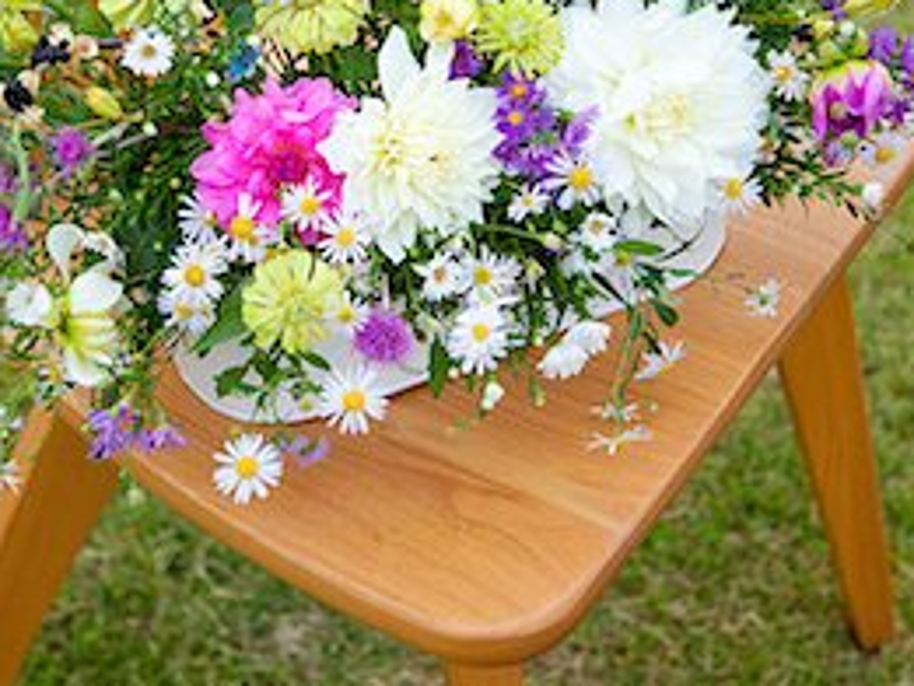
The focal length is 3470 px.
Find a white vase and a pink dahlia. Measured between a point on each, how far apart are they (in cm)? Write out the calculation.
White vase: at (414, 369), depth ≈ 156.3 cm
Pink dahlia: at (271, 148), depth ≈ 144.6 cm
Gap across the image ≈ 11.8 cm
Depth gap = 156.3 - 144.6 = 11.7 cm
Straight-line distance = sqrt(gap across the image^2 + depth gap^2) = sqrt(11.8^2 + 11.7^2) = 16.6 cm
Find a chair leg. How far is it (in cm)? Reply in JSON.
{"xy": [5, 614], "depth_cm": 180.5}
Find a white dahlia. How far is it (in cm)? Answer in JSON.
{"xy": [663, 99], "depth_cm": 144.3}
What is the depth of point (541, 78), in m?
1.461
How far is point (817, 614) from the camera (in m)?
2.034
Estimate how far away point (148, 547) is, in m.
2.093
